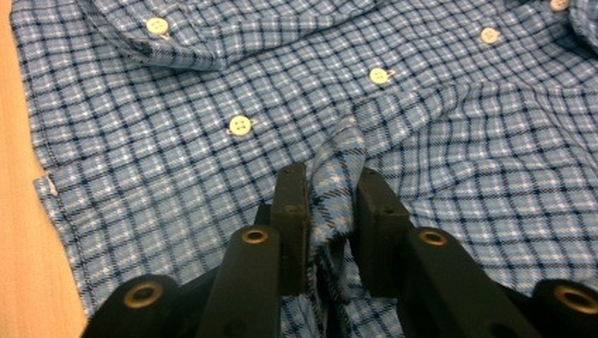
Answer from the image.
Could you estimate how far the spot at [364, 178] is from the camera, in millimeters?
roughly 99 millimeters
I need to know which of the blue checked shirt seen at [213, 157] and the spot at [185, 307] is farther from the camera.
the blue checked shirt seen at [213, 157]
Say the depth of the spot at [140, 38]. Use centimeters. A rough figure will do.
roughly 14 centimeters
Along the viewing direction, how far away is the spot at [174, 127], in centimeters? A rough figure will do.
roughly 15 centimeters
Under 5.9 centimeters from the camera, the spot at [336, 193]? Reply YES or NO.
NO
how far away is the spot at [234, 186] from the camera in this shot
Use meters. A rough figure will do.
roughly 0.14 meters
